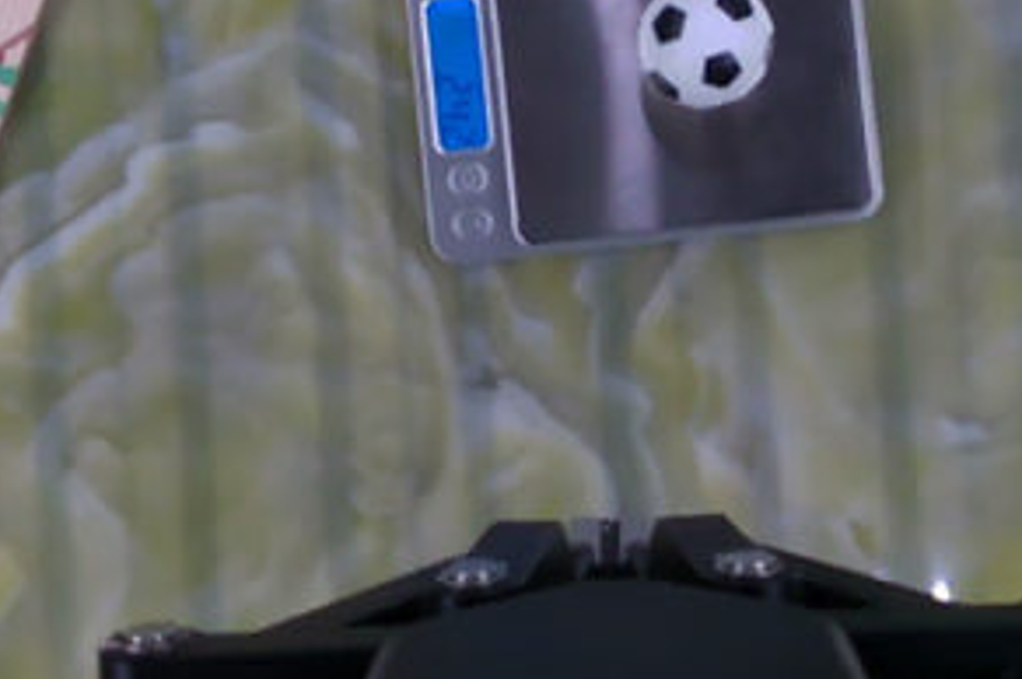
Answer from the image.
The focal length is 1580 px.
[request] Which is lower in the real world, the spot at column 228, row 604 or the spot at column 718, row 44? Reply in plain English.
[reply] It's the spot at column 228, row 604.
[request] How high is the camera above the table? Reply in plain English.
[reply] It's 463 mm up.
